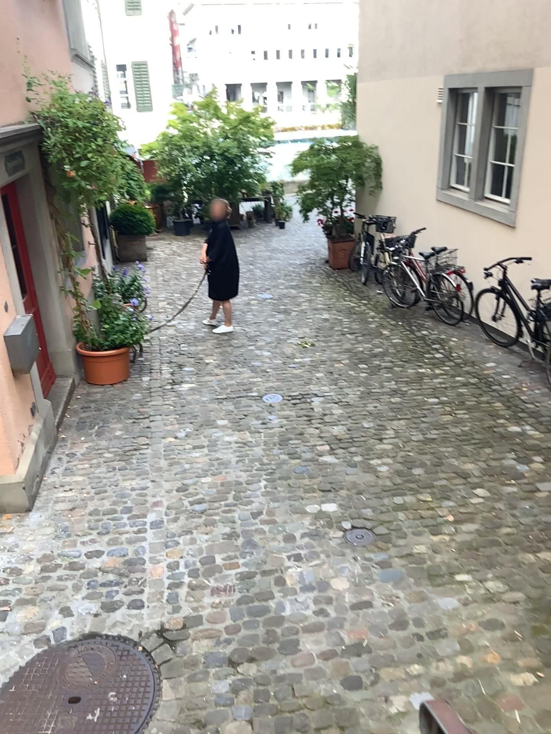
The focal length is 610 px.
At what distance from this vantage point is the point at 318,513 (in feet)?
12.6

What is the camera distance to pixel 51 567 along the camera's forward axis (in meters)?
3.42

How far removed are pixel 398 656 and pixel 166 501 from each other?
1.82m

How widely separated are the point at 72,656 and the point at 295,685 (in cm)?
106

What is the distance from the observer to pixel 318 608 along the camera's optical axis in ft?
10.1

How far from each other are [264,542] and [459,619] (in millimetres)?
1155

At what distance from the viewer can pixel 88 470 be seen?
14.4 ft

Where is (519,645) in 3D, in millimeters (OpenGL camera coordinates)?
(1125, -1314, -2809)

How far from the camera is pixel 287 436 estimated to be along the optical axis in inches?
190

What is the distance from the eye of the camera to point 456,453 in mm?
4492

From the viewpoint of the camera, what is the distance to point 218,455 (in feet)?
14.9

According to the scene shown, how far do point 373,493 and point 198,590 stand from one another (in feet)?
4.47

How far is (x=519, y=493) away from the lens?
3.95 m

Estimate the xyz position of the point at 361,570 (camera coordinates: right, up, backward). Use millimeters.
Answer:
(474, -1150, -3324)

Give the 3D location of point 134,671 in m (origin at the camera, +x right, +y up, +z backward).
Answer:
(-0.63, -1.42, -2.78)

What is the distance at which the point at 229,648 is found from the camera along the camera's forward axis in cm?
288

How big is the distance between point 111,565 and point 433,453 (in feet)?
7.83
